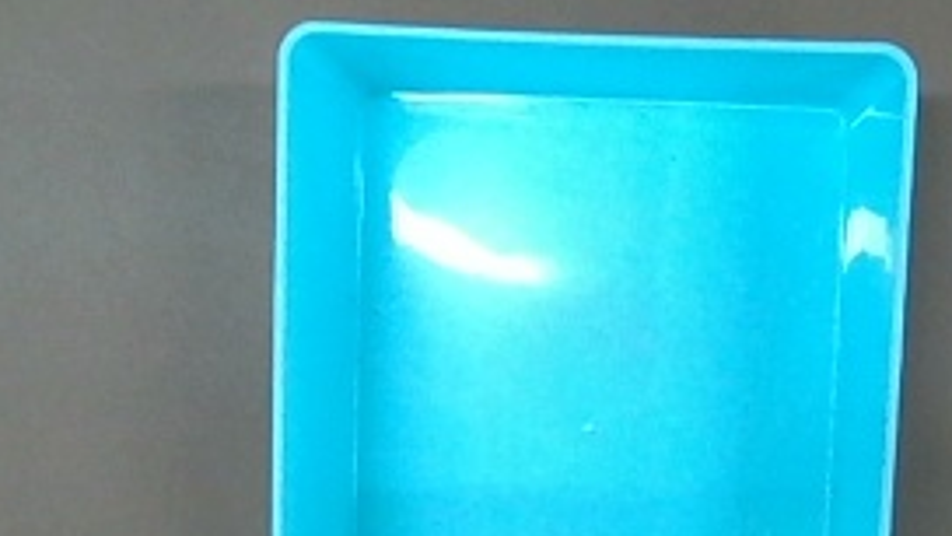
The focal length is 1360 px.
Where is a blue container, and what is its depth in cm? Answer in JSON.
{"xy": [593, 275], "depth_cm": 61.7}
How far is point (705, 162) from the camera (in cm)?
61.2
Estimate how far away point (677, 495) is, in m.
0.63
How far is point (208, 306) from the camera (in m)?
0.62
